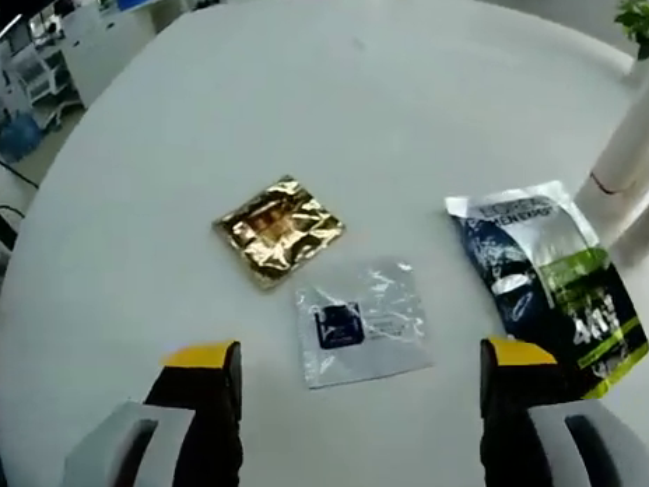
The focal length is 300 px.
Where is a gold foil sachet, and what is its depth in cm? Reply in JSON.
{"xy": [281, 228], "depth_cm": 17.4}
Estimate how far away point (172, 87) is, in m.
0.302
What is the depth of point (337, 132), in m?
0.234
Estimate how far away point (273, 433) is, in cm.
10.6
